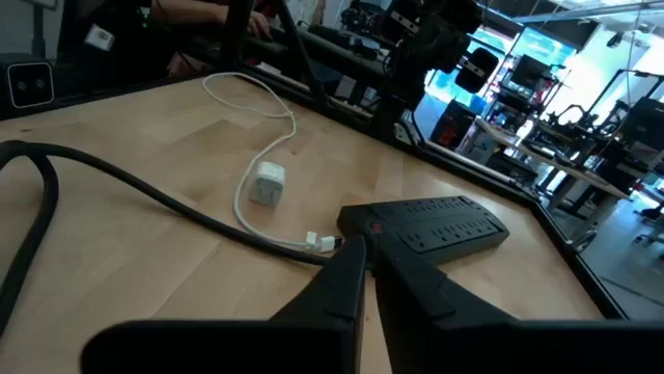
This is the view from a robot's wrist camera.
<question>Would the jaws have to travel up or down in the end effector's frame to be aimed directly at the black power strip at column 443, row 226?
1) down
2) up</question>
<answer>1</answer>
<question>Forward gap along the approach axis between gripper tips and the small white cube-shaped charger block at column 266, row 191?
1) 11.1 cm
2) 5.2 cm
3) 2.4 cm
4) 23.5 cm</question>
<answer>4</answer>
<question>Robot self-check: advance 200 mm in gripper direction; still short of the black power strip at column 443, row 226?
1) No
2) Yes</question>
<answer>2</answer>
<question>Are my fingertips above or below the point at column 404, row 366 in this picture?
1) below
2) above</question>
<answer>2</answer>
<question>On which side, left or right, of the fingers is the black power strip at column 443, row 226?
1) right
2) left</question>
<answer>1</answer>
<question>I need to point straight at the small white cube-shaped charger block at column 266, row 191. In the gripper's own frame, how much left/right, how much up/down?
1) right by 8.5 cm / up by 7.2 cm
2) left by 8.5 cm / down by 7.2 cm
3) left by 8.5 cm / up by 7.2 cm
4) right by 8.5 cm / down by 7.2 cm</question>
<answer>2</answer>
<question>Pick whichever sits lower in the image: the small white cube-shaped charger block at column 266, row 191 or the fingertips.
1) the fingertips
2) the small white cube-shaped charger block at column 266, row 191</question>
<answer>1</answer>
